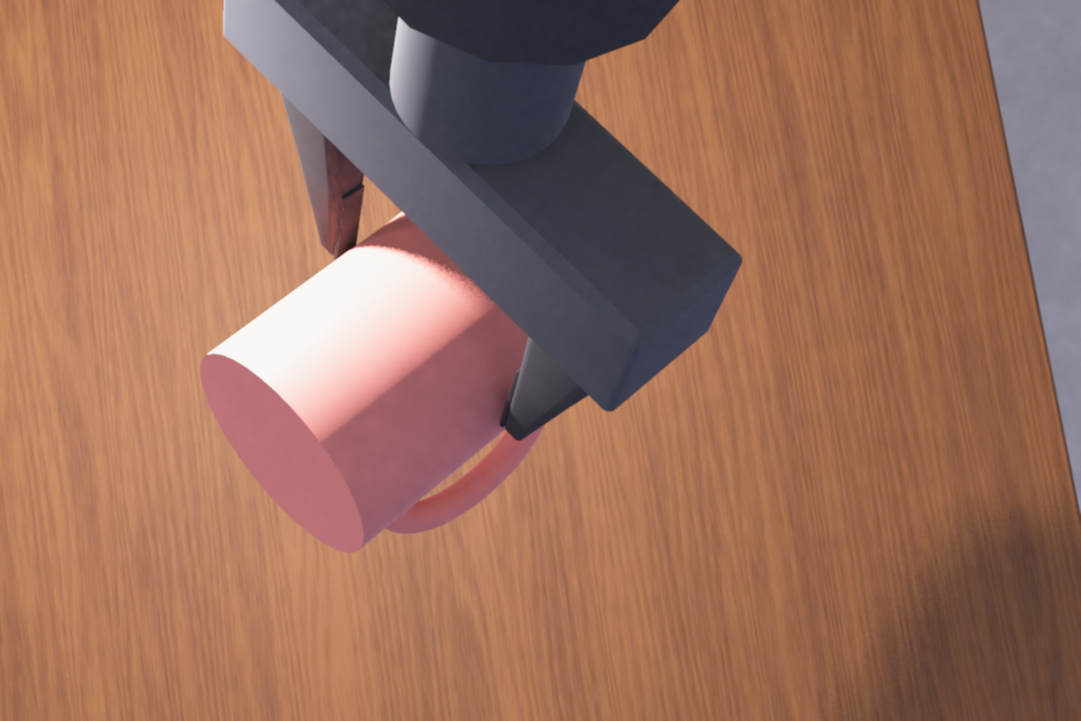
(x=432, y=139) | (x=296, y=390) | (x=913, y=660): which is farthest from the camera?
(x=913, y=660)

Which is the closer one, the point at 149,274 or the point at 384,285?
the point at 384,285

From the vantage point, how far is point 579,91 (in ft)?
2.791

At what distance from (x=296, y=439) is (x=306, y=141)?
3.23 inches

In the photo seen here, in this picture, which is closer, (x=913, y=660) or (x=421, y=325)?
(x=421, y=325)

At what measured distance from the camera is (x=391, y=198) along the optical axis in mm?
474

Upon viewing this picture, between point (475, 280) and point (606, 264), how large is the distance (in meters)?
0.046

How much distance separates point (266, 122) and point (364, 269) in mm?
330

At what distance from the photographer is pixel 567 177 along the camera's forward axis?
0.443 metres

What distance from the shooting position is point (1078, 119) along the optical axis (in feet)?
5.154

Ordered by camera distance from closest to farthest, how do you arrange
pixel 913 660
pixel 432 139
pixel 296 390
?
1. pixel 432 139
2. pixel 296 390
3. pixel 913 660

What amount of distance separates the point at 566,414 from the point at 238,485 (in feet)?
0.480

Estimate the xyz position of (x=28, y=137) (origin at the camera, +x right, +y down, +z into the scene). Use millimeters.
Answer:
(-230, -100, 846)

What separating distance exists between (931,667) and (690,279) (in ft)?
1.395

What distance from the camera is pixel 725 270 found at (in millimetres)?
440

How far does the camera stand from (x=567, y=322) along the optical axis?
1.457ft

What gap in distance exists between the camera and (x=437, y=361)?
0.525 metres

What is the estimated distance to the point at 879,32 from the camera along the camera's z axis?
0.856 meters

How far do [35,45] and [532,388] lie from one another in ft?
1.438

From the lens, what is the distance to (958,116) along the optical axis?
2.789ft

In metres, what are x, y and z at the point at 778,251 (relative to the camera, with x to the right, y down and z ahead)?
(0.106, -0.049, 0.839)

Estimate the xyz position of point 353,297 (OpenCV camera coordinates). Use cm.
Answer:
(-5.2, -1.8, 52.8)
